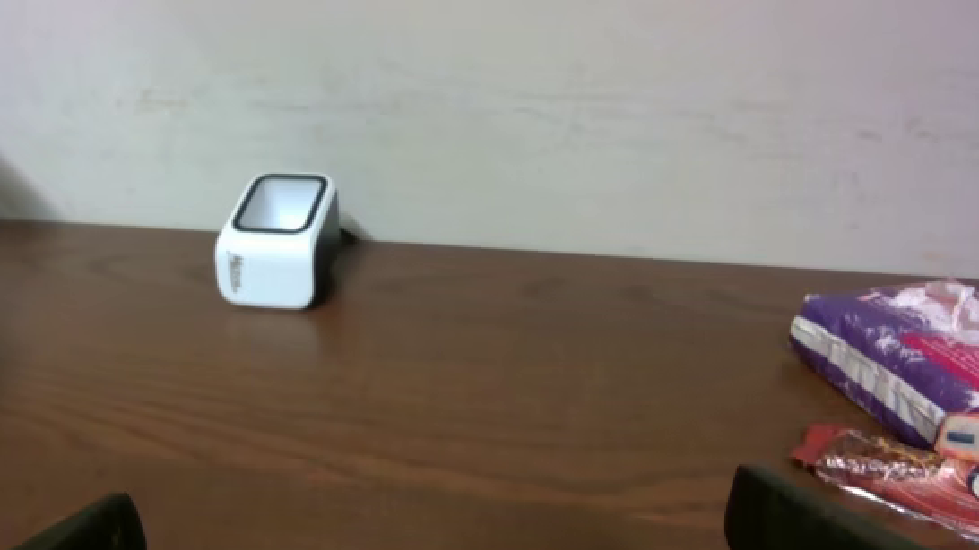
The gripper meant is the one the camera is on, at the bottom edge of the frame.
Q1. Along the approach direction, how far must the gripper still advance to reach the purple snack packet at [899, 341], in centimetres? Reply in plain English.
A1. The remaining forward travel before the fingers are even with the purple snack packet at [899, 341] is 25.1cm.

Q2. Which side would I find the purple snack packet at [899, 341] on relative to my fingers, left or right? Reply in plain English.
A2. To center on the purple snack packet at [899, 341], the arm must translate right.

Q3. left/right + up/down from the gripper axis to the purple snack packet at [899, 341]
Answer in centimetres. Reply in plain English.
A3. To line the gripper up with the purple snack packet at [899, 341] in its own frame, it should move 29.8cm right and 9.0cm down.

